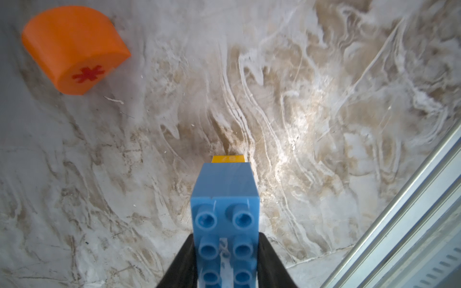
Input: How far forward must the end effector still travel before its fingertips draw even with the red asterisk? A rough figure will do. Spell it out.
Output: Eight centimetres.
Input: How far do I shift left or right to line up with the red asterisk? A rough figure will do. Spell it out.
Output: Eleven centimetres to the left.
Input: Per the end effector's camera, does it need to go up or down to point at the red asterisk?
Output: Up.
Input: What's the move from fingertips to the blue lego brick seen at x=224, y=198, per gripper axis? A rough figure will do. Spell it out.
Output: Zero centimetres to the left, four centimetres up, one centimetre back.
